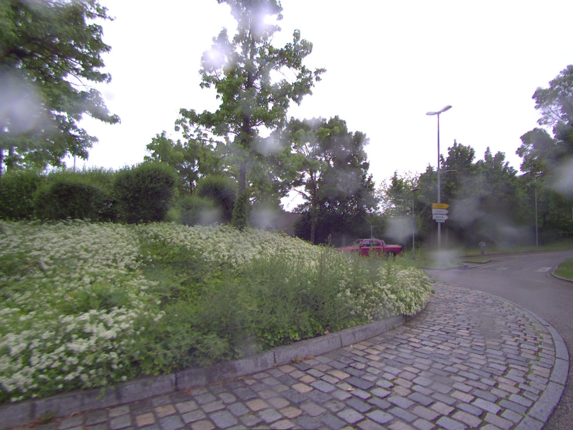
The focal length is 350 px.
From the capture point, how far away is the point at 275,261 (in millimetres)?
4826

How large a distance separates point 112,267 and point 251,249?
2633mm

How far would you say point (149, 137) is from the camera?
17.3m

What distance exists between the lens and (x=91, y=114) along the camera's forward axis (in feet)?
23.4

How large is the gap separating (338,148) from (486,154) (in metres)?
25.3

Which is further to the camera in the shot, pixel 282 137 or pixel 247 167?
pixel 247 167

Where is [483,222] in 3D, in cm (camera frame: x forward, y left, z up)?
(4696, -2600, -98)

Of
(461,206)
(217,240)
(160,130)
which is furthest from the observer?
(461,206)

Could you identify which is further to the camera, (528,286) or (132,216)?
(528,286)

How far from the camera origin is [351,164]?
2704 cm

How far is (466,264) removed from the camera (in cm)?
2324

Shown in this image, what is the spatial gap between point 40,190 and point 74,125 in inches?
95.9

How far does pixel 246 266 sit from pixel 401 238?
42338 mm

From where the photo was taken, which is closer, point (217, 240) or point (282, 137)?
point (217, 240)

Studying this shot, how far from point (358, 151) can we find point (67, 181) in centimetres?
2286

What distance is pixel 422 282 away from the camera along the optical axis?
24.2 ft

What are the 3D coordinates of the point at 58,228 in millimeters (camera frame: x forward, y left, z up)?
(6272, 4097, -239)

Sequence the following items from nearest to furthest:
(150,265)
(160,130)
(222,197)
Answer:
1. (150,265)
2. (222,197)
3. (160,130)

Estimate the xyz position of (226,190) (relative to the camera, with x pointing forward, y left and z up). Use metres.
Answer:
(11.66, 1.97, 0.77)

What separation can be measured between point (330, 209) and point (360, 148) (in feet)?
23.2

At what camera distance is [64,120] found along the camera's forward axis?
720 cm

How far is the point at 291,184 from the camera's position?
107 feet

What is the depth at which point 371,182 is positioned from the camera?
36.8 meters
